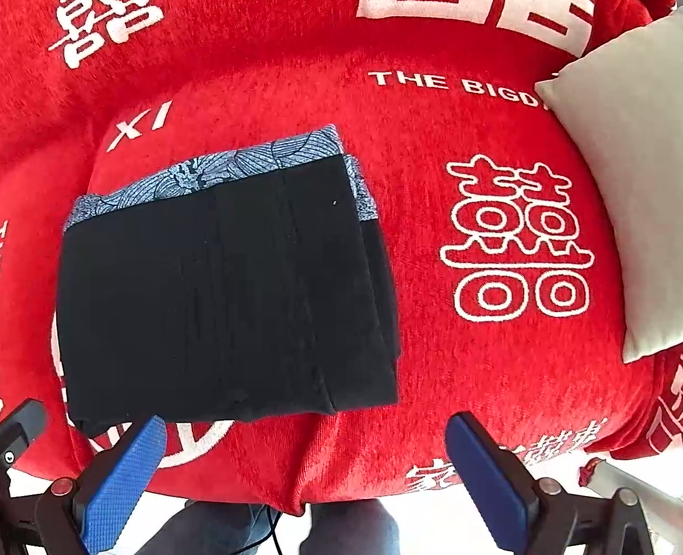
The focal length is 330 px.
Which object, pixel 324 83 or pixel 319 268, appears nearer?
pixel 319 268

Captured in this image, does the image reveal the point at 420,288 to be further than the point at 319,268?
Yes

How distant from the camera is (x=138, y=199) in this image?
22.4 cm

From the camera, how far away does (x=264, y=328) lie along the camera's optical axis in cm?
20.6

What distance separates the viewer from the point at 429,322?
27.7cm

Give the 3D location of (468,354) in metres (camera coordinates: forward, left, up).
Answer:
(0.275, -0.113, -0.064)

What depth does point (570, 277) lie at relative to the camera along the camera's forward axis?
29.0 centimetres

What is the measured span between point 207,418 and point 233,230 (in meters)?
0.128

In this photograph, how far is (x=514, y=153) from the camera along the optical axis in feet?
1.066

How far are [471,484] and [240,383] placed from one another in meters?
0.153

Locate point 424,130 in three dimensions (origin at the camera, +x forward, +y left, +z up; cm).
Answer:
(32.6, -9.1, 15.8)

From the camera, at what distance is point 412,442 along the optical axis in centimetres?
27.0

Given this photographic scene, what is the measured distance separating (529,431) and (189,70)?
22.37 inches

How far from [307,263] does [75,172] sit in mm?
393

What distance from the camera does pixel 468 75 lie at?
361 mm

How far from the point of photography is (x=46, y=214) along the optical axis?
0.323 m

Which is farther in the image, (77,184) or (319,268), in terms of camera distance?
(77,184)

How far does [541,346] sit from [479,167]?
0.187 meters

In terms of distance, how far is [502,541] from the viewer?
0.065 meters

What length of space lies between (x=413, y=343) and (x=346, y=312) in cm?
9.6

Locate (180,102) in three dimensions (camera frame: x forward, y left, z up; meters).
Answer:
(0.350, 0.196, 0.233)
